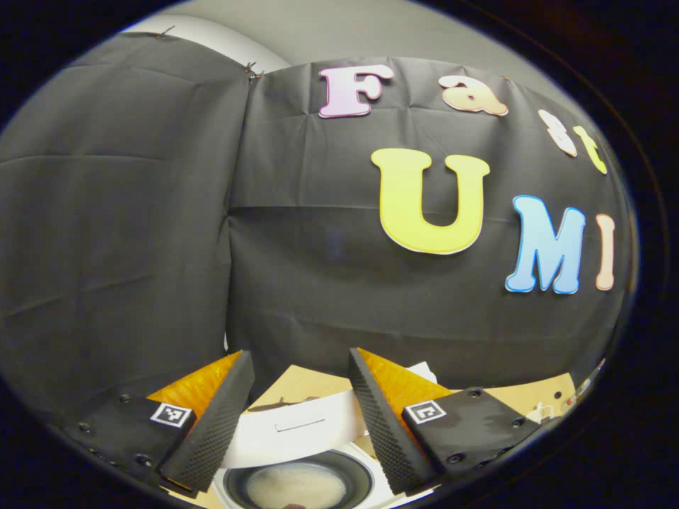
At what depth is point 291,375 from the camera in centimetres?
63.8

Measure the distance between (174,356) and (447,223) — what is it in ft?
3.240

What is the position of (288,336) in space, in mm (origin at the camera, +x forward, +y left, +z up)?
(715, 165, -324)

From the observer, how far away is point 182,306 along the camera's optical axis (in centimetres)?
57.8

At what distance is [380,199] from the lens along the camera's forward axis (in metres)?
0.624

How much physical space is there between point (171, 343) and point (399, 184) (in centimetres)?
90.9

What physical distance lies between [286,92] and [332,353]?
1140 mm

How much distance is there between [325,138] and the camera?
2.164ft

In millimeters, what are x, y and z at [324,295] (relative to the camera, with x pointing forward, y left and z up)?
(682, 44, -142)

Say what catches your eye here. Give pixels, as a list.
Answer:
- rice cooker (295,484)
- white lid (295,431)

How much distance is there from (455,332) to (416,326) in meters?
0.136

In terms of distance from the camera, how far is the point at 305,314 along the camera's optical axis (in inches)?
27.50

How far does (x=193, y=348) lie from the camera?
61.0cm

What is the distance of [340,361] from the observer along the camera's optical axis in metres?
0.682

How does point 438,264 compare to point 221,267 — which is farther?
point 221,267

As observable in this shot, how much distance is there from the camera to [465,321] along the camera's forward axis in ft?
1.923

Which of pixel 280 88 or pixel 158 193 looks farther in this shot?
pixel 280 88

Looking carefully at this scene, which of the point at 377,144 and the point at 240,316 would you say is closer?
the point at 377,144
